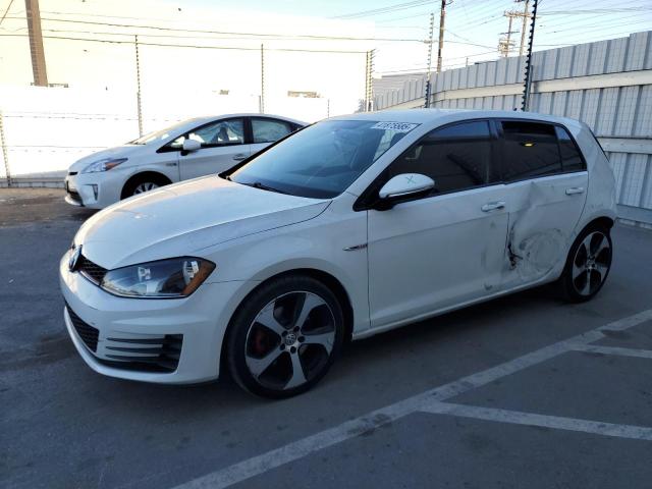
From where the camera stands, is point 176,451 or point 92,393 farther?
point 92,393

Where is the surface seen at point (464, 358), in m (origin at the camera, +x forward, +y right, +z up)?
(3.58, 0.94, -0.78)

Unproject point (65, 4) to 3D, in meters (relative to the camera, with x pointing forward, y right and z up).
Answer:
(26.45, -13.13, 12.10)

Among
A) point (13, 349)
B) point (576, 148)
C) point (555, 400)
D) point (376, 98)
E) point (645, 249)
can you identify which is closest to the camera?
point (555, 400)

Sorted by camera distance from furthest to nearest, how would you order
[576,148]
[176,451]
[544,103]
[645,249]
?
[544,103] > [645,249] > [576,148] > [176,451]

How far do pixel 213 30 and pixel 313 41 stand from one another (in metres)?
6.18

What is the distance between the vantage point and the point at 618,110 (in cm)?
793

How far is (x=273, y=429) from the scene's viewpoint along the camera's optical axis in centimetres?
275

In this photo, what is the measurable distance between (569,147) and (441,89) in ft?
28.0

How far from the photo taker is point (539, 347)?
148 inches

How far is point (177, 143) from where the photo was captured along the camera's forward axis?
7.63m

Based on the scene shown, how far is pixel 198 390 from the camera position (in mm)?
3125

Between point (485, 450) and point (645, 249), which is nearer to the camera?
point (485, 450)

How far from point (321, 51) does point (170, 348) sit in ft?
95.2

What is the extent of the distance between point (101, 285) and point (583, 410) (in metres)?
2.73

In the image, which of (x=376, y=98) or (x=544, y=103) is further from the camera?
(x=376, y=98)

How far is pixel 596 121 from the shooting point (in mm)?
8344

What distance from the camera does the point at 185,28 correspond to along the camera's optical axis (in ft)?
92.9

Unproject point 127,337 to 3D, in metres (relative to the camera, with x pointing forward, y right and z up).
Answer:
(2.61, -0.99, -0.46)

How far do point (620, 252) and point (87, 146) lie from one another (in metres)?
11.1

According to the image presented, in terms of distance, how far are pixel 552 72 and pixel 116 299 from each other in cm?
876

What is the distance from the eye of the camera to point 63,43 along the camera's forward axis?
1052 inches

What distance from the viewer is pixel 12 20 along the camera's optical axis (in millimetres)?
25500
